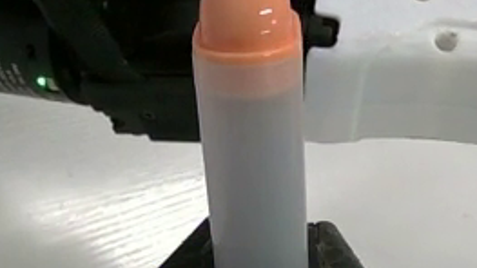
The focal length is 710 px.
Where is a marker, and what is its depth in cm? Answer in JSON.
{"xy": [247, 37], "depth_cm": 8.8}
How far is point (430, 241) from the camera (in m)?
0.49
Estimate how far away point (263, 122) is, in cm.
9.3
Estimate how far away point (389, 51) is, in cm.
23.7
